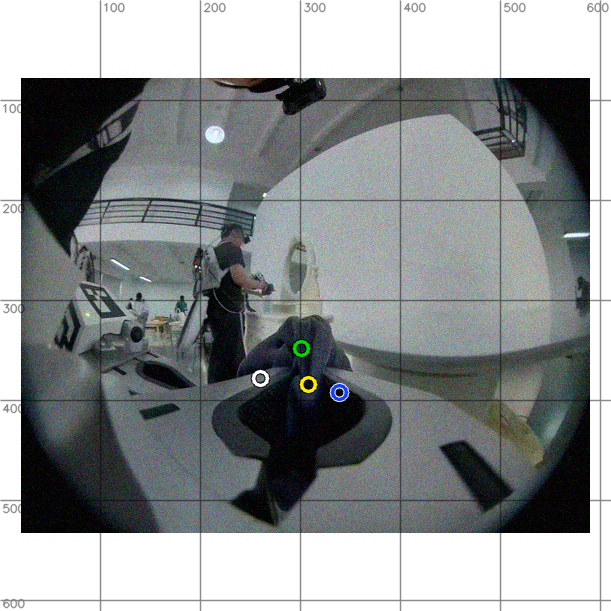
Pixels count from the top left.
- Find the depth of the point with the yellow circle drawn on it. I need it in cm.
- Looks like 6.9 centimetres.
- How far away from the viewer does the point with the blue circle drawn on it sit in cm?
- It's roughly 5.7 centimetres from the lens.
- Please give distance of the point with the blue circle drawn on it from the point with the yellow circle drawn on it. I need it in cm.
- Around 1.9 centimetres, point to point.
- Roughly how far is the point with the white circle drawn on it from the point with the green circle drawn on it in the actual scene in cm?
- approx 2.9 centimetres
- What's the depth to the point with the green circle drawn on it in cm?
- 8.0 centimetres, roughly.
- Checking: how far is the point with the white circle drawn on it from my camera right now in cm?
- Maybe 6.2 centimetres.
